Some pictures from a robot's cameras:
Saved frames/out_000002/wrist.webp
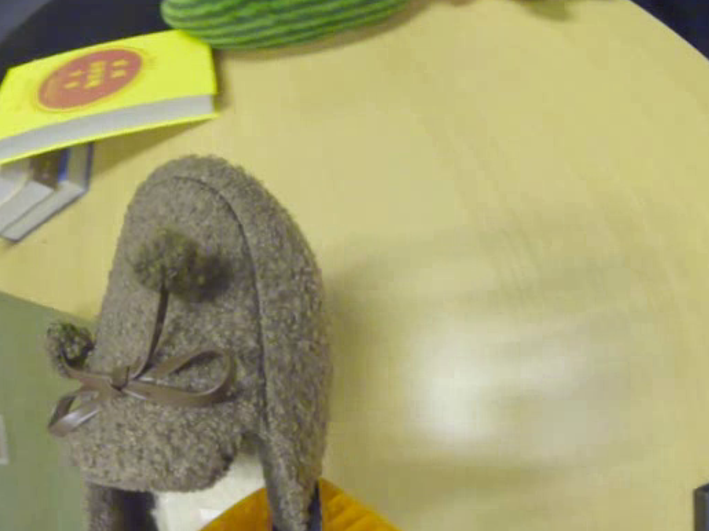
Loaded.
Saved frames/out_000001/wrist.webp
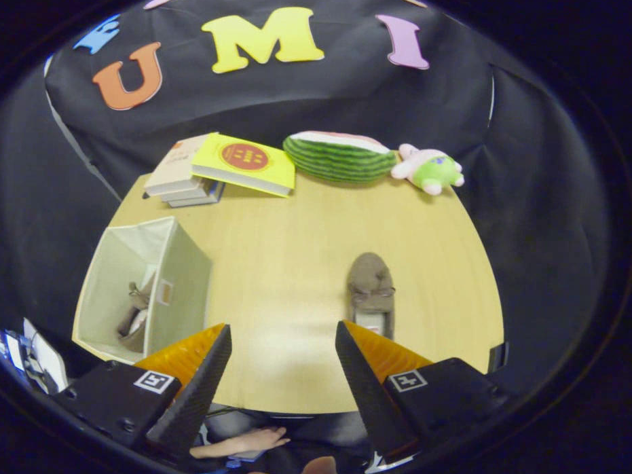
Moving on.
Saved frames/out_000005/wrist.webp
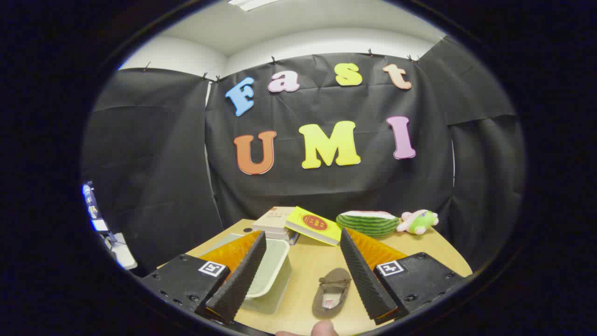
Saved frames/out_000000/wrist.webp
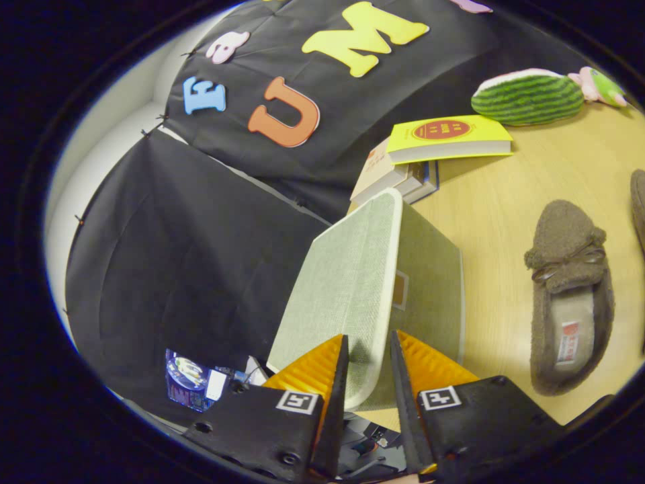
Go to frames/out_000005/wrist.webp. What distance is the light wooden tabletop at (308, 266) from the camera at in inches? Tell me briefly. Around 17.4 in.
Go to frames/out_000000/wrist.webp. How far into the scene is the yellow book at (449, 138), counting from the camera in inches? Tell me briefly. About 12.8 in.
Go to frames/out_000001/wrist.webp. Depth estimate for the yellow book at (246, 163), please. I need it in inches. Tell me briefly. 19.8 in, roughly.
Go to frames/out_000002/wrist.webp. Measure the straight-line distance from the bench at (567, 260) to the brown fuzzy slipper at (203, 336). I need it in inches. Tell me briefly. That's roughly 9.5 in.
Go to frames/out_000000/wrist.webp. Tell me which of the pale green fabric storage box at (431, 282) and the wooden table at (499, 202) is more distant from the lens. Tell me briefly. The wooden table is more distant.
